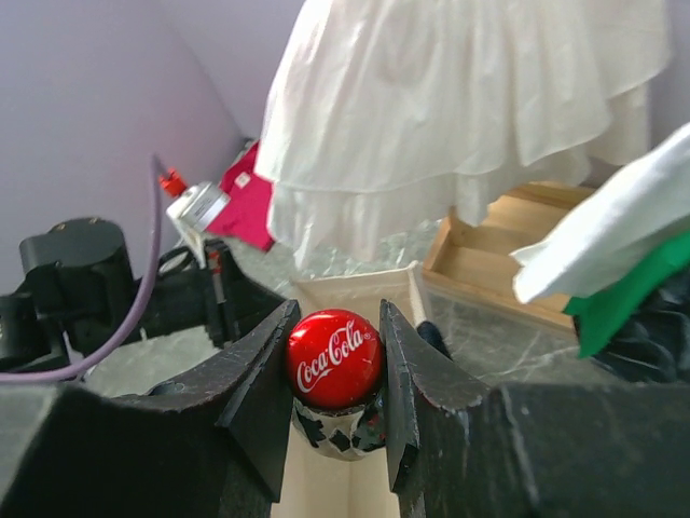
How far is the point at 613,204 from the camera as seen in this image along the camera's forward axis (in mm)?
319

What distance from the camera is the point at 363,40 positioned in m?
0.340

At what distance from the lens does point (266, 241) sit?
0.831m

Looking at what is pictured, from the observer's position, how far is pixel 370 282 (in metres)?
0.454

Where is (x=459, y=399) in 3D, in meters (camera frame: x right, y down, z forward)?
(0.008, 0.011, 0.033)

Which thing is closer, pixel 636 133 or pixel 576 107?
pixel 576 107

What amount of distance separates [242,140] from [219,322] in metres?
0.770

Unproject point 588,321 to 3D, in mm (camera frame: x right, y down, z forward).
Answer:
(258, 71, 462)

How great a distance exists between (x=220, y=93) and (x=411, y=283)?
0.740 metres

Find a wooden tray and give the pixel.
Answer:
(512, 269)

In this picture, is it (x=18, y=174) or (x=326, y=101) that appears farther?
(x=18, y=174)

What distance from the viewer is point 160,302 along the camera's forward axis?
374mm

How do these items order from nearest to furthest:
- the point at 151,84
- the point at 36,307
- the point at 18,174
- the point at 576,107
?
the point at 36,307 → the point at 576,107 → the point at 18,174 → the point at 151,84

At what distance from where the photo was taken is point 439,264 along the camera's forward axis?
695mm

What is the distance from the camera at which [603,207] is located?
329mm

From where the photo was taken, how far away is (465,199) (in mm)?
517

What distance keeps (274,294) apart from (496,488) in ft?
1.394

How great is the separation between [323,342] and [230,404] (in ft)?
0.203

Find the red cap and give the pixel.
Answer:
[335, 358]
